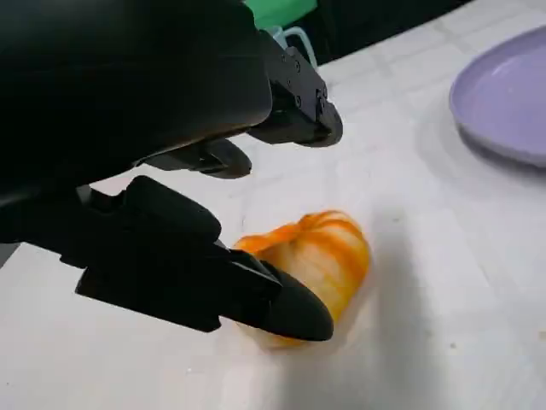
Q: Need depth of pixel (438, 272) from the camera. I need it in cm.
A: approximately 20.6 cm
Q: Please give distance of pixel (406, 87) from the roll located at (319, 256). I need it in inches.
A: approximately 10.8 in
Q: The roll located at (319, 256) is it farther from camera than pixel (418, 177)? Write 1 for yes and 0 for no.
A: 0
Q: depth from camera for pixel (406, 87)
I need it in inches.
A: approximately 14.9 in
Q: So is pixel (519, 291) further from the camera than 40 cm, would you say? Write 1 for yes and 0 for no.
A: 0
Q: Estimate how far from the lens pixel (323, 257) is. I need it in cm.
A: approximately 19.8 cm
